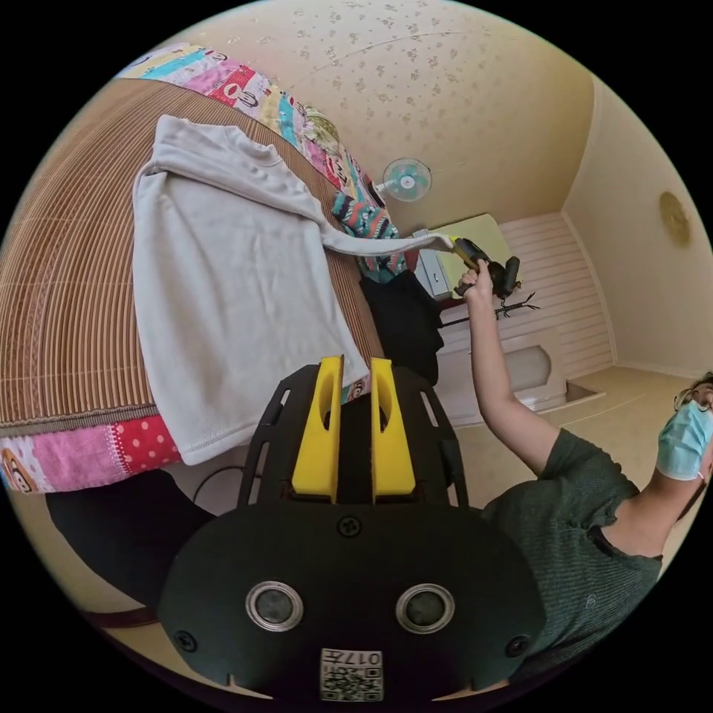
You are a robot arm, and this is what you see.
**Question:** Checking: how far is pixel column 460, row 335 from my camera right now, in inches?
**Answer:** The depth is 113.4 in.

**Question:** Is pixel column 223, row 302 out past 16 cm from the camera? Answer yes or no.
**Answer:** yes

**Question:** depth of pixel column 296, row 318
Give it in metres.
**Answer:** Somewhere near 0.437 m.

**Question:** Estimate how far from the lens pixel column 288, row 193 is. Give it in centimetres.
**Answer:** The depth is 43.6 cm.

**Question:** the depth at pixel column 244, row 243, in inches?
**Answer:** Depth: 13.4 in.

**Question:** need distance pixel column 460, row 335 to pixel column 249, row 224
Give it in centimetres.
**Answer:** Straight line: 307.4 cm.

